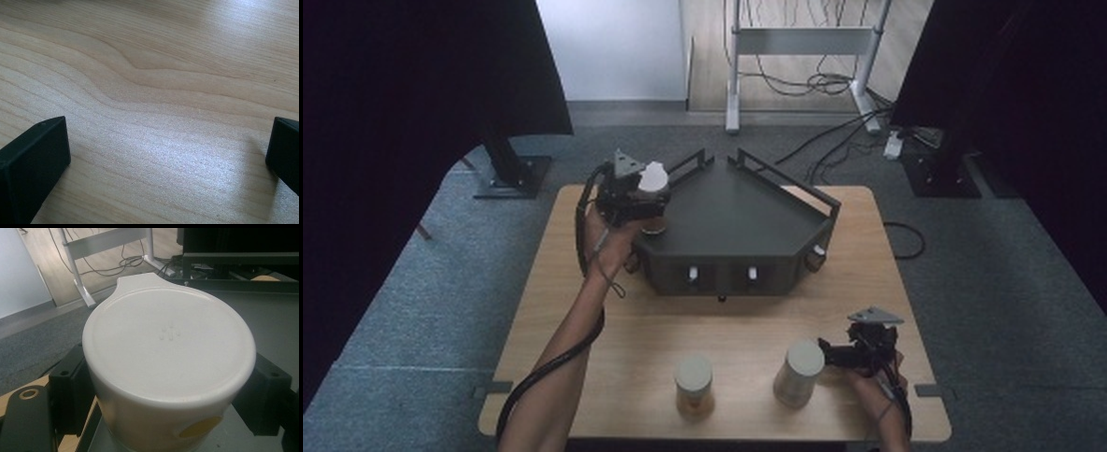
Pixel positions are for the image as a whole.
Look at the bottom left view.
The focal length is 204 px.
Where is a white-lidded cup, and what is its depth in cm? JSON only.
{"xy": [168, 354], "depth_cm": 7.4}
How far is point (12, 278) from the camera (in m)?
1.470
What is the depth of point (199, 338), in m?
0.079
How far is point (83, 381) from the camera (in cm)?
8.1
